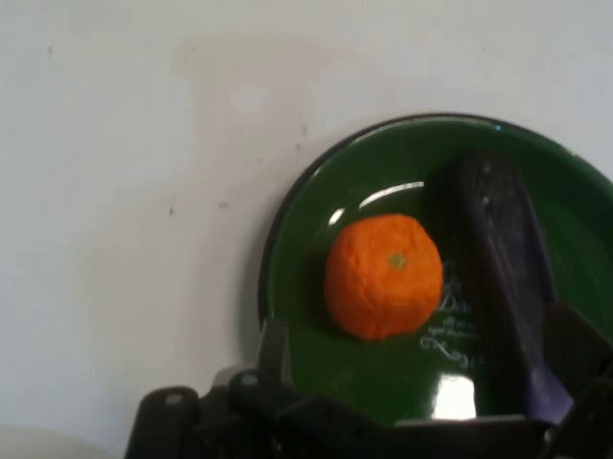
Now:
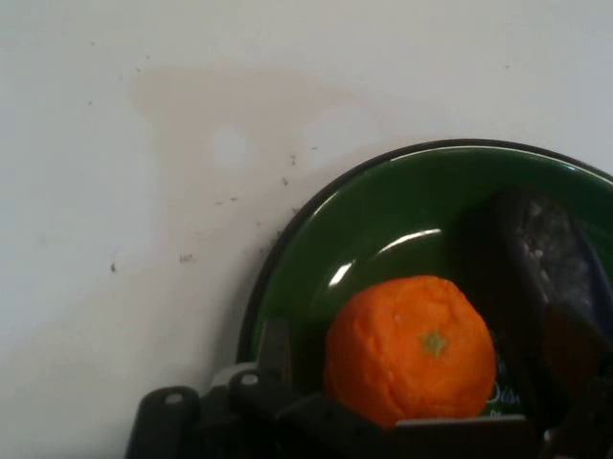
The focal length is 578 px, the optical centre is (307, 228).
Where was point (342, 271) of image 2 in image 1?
[338, 213]
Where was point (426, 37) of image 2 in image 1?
[417, 26]
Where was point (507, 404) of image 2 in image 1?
[460, 313]
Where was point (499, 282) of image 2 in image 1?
[457, 222]
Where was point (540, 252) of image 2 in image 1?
[487, 200]
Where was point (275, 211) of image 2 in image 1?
[289, 169]
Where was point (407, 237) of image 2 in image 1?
[391, 189]
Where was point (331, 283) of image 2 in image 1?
[330, 223]
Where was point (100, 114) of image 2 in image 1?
[156, 93]
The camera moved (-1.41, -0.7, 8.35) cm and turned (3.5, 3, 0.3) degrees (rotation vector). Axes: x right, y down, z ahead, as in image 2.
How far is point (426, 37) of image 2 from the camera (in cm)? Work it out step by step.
Same point in image 1: (417, 26)
Lens distortion: small
Without the rotation = (417, 26) rotated by (-3.5, -3, -0.3) degrees = (383, 66)
Shift in x = 383 - 426 = -43 px
Pixels from centre = 383 - 307 = 76 px
Depth = (focal length * move right - pixels from centre * move ahead) / shift = (578 * (-1.41) - 76 * 8.35) / (-43) = (-814.98 - 634.6) / (-43) = -1449.58 / (-43) = 33.7 cm
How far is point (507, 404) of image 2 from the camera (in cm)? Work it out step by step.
Same point in image 1: (460, 313)
Lens distortion: small
Without the rotation = (460, 313) rotated by (-3.5, -3, -0.3) degrees = (430, 347)
Shift in x = 430 - 507 = -77 px
Pixels from centre = 430 - 307 = 123 px
Depth = (focal length * move right - pixels from centre * move ahead) / shift = (578 * (-1.41) - 123 * 8.35) / (-77) = (-814.98 - 1027.05) / (-77) = -1842.03 / (-77) = 23.9 cm
